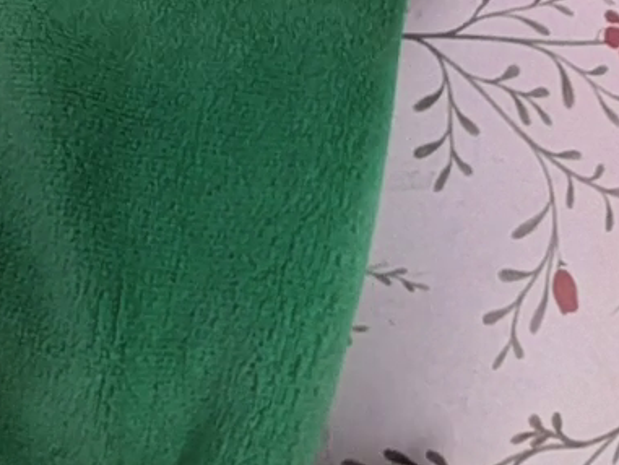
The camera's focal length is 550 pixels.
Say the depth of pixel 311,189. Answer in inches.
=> 4
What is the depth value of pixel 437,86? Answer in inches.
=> 5
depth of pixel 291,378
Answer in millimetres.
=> 94
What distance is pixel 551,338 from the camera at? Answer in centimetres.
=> 12
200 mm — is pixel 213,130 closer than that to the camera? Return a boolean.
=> true
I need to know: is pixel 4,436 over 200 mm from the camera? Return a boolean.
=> false
